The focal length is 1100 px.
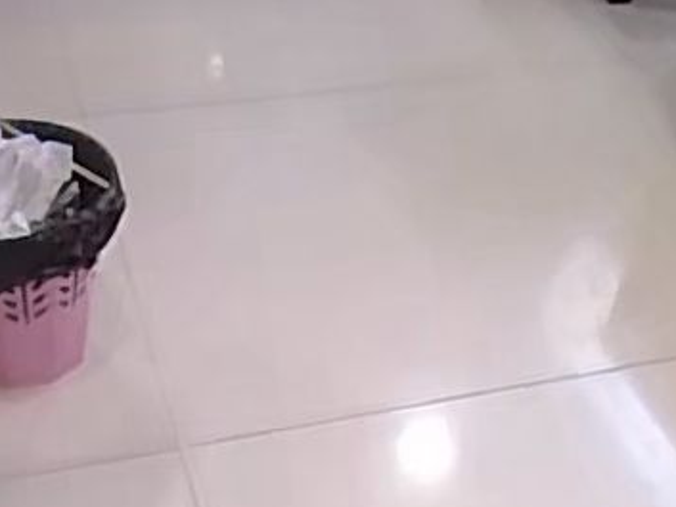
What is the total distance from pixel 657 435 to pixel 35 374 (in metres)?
0.917

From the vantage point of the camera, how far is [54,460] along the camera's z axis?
1360 mm

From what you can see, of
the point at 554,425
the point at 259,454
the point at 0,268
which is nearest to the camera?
the point at 0,268

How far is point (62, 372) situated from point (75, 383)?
7.5 cm

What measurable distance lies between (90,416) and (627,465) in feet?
2.678

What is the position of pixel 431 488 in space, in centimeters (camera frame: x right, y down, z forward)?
(14.0, 35.2, 164.4)

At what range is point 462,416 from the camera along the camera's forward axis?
157.8cm

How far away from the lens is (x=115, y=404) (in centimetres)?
138.2

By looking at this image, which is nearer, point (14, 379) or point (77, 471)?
point (77, 471)

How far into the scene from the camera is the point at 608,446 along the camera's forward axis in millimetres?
1665

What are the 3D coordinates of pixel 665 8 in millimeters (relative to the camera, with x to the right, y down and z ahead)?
(770, -576, 2668)

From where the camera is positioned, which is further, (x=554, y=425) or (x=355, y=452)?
(x=554, y=425)

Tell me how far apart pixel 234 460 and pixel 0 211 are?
1.412 feet

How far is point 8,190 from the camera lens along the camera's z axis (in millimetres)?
1345

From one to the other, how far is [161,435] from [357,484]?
1.072ft

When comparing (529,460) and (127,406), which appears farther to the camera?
(529,460)

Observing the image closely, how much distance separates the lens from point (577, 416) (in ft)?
5.350

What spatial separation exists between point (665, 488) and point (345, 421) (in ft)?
1.871

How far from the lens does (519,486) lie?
65.34 inches

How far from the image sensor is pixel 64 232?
128.5cm

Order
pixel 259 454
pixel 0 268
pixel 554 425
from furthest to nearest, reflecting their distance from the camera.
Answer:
pixel 554 425, pixel 259 454, pixel 0 268

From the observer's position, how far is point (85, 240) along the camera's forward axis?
1322 millimetres

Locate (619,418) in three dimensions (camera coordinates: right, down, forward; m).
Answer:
(0.419, 0.246, 1.659)
